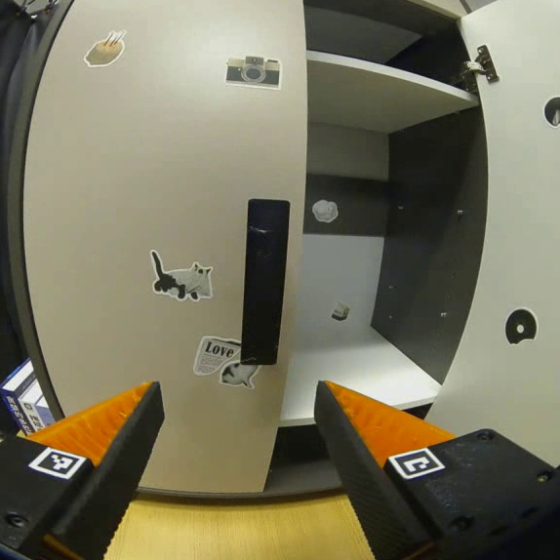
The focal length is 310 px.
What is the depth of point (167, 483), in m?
0.31
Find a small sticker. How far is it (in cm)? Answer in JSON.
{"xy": [217, 347], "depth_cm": 27.0}
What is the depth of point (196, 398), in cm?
28.1
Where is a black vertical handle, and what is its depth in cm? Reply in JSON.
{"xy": [268, 211], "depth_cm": 21.0}
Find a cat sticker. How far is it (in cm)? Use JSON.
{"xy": [182, 284], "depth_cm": 25.7}
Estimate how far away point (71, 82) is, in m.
0.22
